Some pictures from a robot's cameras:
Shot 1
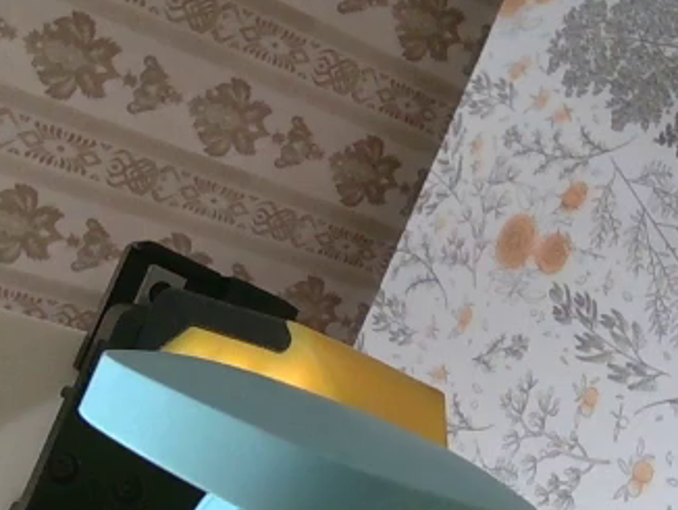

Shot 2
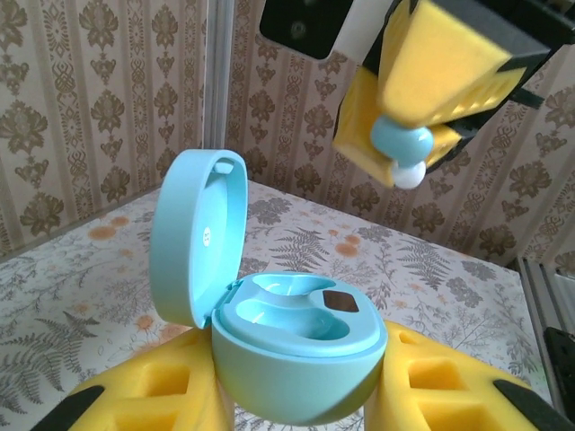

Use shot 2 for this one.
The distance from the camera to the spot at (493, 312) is 21 inches.
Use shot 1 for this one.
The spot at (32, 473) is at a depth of 7 inches.
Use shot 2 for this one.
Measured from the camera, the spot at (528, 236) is 27 inches away.
